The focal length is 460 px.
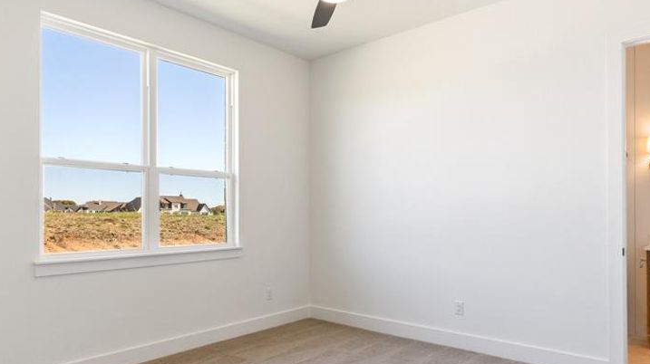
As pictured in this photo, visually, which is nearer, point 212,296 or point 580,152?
point 580,152

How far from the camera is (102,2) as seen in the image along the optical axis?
3.47 m

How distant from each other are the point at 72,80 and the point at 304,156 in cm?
250

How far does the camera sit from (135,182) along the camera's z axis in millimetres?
3694

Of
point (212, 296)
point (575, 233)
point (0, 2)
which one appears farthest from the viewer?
point (212, 296)

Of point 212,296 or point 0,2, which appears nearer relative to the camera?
point 0,2

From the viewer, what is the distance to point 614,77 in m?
3.37

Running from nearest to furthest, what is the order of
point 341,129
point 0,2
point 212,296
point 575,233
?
1. point 0,2
2. point 575,233
3. point 212,296
4. point 341,129

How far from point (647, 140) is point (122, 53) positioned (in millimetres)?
4729

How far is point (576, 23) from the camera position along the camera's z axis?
3549 mm

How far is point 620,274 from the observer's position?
325cm

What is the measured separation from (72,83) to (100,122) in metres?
0.33

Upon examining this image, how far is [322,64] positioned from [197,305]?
9.50ft

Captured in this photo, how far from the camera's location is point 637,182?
179 inches

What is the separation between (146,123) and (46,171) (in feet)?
2.84

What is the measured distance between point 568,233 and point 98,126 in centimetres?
363

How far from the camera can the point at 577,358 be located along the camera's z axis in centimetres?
338

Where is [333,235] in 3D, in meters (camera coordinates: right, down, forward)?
(0.08, 0.59, 5.00)

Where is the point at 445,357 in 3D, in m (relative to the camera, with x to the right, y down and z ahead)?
(0.97, 1.43, 3.73)

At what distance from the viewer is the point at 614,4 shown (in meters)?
3.39

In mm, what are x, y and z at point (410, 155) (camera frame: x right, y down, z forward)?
(797, -245, 4427)

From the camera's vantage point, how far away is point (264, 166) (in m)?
4.74

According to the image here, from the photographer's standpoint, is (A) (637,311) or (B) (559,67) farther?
(A) (637,311)
